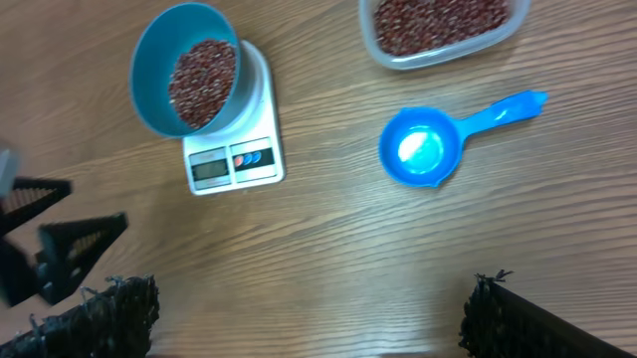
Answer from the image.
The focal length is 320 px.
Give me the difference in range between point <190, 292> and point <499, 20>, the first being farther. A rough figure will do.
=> Point <190, 292> sits 16 centimeters further back.
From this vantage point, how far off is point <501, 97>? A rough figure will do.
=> The camera is 37 centimeters from point <501, 97>.
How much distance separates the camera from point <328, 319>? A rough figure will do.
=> Around 42 centimeters.
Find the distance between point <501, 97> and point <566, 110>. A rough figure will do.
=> They're about 7 centimeters apart.
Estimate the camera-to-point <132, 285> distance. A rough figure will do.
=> The camera is 8 centimeters from point <132, 285>.
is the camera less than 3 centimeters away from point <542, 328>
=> No
